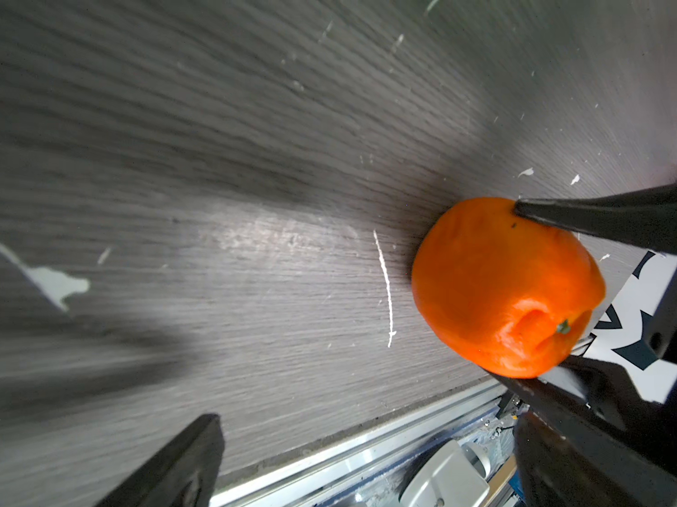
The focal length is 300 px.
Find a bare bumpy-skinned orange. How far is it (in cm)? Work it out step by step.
Location: (507, 279)
Edge pixels: (460, 355), (541, 225)
Apparent size = sqrt((541 - 460)**2 + (355 - 225)**2) = 153 px
Physical size ~ 5.6 cm
Depth = focal length * physical size / apparent size = 300 * 5.6 / 153 = 11.0 cm
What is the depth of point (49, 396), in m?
0.083
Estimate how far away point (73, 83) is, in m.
0.059
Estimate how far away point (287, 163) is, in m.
0.091
